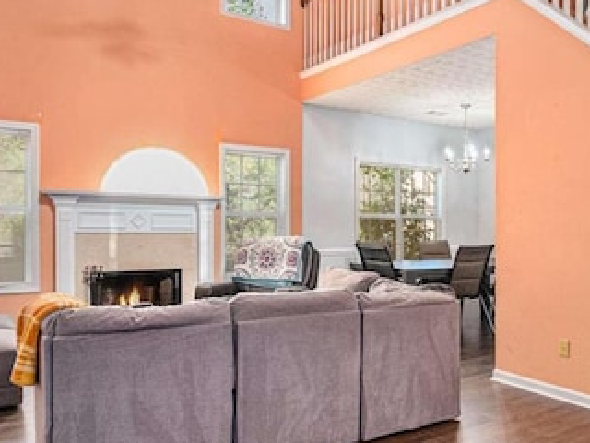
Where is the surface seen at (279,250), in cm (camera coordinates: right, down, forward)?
(-15, 32, 632)

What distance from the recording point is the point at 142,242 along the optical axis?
247 inches

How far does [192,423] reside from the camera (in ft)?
8.88

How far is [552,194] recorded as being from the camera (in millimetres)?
3902

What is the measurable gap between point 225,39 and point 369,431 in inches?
204

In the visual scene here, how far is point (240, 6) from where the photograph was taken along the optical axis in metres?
7.19

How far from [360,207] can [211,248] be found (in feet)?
7.51

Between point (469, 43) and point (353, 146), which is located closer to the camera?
point (469, 43)

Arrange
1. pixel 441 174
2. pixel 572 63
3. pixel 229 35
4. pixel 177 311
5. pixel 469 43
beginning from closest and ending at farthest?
pixel 177 311, pixel 572 63, pixel 469 43, pixel 229 35, pixel 441 174

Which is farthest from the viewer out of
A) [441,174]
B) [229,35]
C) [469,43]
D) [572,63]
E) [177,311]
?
[441,174]

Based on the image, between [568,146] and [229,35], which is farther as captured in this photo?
[229,35]

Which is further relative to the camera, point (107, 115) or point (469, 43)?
point (107, 115)

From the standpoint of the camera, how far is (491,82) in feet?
19.3

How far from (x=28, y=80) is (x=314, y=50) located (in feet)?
10.6

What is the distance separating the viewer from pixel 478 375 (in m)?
4.49

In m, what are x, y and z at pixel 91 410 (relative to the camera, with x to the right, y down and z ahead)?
(-0.85, 0.80, 2.52)

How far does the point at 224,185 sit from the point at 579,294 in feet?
14.1

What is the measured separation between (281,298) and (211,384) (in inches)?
21.3

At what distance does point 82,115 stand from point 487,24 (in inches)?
161

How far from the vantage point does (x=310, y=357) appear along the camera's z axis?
2.99m

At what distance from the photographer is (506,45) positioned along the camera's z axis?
429 cm

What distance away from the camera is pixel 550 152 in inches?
154

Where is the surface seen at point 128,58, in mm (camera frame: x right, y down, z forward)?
(-1751, -1746, 6352)
